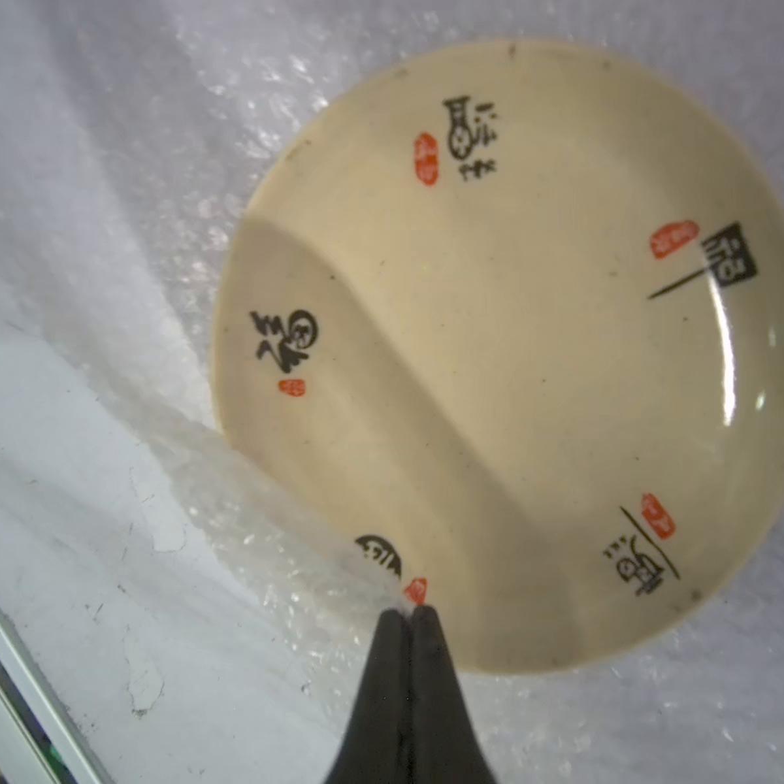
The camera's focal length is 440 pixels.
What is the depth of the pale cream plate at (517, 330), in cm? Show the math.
Real span ~ 15.8 cm
Opposite edges: (311, 123), (751, 552)
Apparent span = sqrt((751 - 311)**2 + (552 - 123)**2) = 615 px
Depth = focal length * real span / apparent span = 440 * 15.8 / 615 = 11.3 cm
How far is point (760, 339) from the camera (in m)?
0.110
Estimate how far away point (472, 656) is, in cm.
12.9
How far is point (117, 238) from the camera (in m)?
0.151
